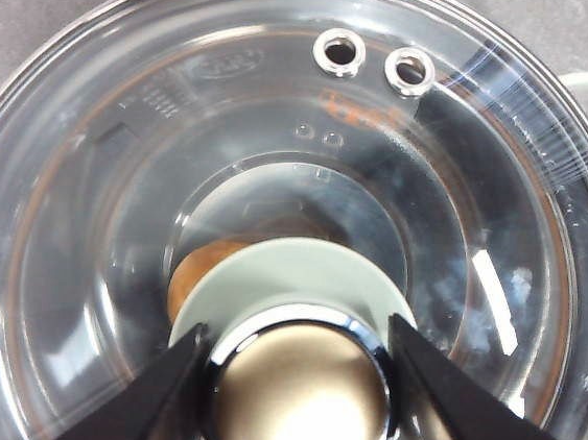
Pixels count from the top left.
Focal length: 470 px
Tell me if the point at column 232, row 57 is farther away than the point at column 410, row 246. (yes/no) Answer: no
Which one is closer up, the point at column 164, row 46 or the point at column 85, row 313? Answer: the point at column 164, row 46
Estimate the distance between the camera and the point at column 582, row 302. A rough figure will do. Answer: roughly 0.18m
